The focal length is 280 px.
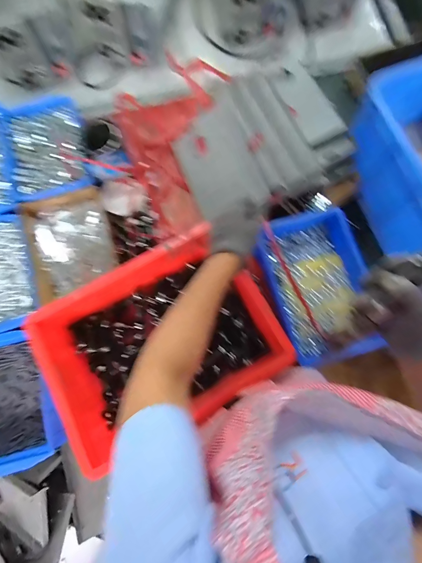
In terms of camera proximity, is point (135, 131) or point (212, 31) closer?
point (135, 131)

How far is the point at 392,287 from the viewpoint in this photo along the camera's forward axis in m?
0.325

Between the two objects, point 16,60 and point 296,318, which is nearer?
point 296,318

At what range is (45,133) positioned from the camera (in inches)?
26.74

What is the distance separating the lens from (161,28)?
2.608ft

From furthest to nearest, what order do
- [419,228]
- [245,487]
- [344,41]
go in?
[344,41], [419,228], [245,487]

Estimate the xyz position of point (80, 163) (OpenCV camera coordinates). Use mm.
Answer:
(-305, -276, 653)

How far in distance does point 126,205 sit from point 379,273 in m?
0.559

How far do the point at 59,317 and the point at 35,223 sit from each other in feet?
0.868

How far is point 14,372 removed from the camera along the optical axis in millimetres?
607

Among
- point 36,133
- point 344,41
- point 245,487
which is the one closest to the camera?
point 245,487

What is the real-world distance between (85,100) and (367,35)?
79.5cm

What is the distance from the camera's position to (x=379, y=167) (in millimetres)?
598

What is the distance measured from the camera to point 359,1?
31.18 inches

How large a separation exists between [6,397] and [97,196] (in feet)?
1.596

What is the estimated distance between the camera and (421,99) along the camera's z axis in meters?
0.735

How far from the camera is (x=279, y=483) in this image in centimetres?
18.9

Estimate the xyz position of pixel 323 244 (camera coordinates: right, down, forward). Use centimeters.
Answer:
(26.7, -8.6, 66.2)

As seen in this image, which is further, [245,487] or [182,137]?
[182,137]

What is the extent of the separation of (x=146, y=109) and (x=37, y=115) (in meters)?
0.264

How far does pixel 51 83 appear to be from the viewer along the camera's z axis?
0.764m

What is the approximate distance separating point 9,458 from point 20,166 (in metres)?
0.626

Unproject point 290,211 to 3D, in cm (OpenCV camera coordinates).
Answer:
(19.3, -16.9, 68.1)
